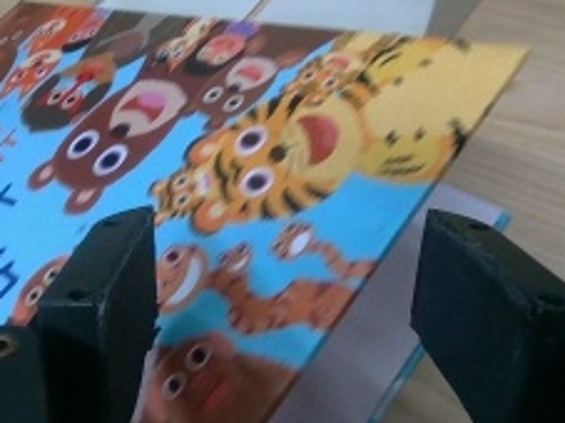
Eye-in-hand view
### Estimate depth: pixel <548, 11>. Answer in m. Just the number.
0.22

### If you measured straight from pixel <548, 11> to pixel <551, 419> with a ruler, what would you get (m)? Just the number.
0.19

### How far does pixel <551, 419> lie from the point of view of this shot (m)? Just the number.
0.08

